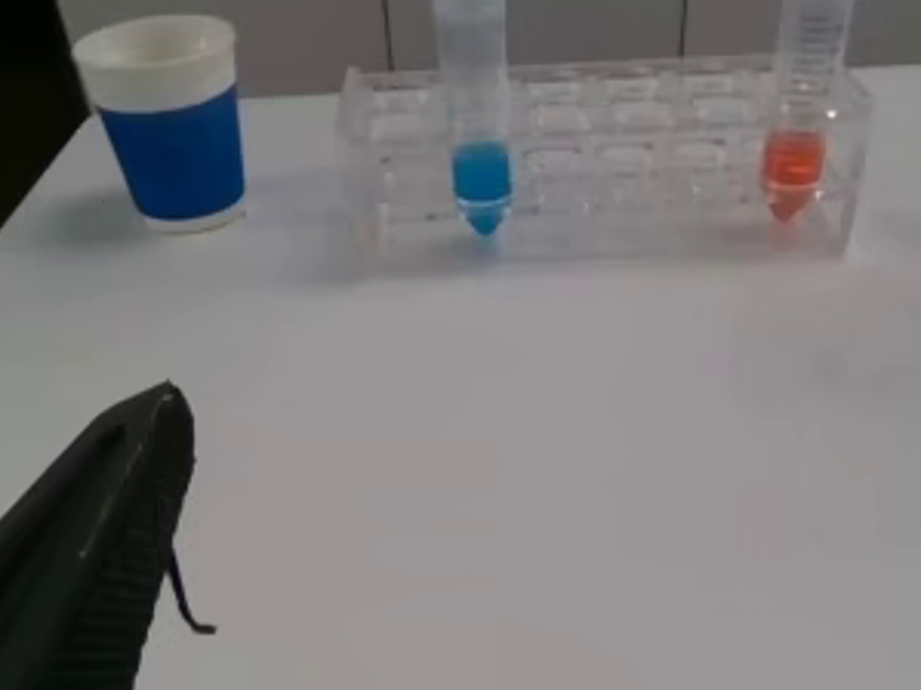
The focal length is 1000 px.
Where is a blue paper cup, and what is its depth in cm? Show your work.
Location: (177, 124)
Edges: (151, 16), (168, 228)
Span in the image = √((168 − 151)² + (228 − 16)²) = 213 px
Real span ≈ 10.7 cm
Depth = focal length × real span ÷ span in the image = 1000 × 10.7 ÷ 213 = 50.2 cm
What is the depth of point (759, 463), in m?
0.367
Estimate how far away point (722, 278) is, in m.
0.463
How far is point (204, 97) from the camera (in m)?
0.479
